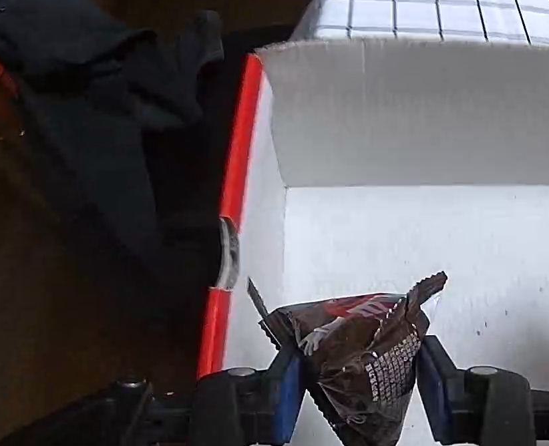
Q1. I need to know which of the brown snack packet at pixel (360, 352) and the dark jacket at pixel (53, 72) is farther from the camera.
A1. The dark jacket, it's more distant.

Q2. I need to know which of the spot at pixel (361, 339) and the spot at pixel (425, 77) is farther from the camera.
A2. The spot at pixel (425, 77), it's more distant.

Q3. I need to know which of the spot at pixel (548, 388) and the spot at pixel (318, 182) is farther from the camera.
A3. The spot at pixel (318, 182), it's more distant.

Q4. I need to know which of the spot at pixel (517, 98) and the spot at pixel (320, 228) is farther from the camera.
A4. The spot at pixel (320, 228), it's more distant.

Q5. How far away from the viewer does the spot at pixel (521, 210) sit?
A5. The camera is 28.0 cm from the spot at pixel (521, 210).

